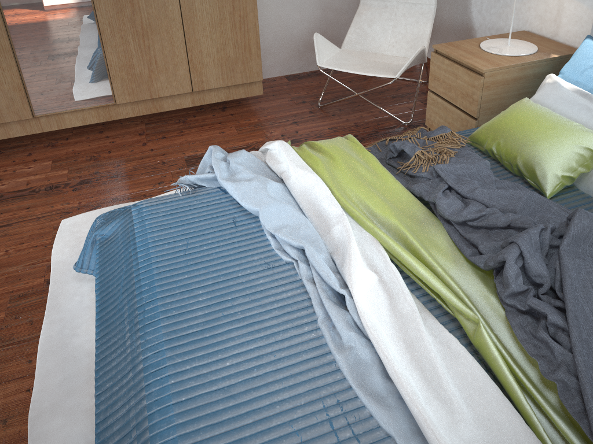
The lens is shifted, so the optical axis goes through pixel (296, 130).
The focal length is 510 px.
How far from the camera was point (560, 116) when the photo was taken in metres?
1.93

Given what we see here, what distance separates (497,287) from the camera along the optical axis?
129 centimetres

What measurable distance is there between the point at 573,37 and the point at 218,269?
218cm

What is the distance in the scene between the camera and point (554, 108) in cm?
203

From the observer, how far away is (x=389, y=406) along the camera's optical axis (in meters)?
1.10

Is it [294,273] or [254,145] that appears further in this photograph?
[254,145]

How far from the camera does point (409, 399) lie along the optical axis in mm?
1040

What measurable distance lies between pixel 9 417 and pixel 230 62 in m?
2.04

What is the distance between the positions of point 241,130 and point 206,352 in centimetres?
186

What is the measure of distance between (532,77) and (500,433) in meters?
1.86

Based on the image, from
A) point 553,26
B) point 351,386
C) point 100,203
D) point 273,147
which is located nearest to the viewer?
point 351,386

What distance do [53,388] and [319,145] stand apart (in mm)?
1204

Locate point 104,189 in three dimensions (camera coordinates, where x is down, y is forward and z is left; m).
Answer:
(0.30, 2.53, 0.96)

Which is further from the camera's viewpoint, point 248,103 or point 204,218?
point 248,103

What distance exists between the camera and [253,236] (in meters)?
1.68

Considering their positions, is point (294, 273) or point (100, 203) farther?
point (100, 203)

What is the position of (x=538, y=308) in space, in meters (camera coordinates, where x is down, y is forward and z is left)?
(0.41, 1.17, -0.56)

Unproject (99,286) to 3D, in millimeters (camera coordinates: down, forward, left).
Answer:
(502, 1622, 633)

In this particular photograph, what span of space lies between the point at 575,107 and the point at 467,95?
23.2 inches

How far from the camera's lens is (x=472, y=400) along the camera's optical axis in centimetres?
109

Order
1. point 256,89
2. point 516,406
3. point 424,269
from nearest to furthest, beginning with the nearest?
point 516,406, point 424,269, point 256,89

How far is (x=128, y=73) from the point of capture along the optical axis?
2853 millimetres

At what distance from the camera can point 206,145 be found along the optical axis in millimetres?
2891
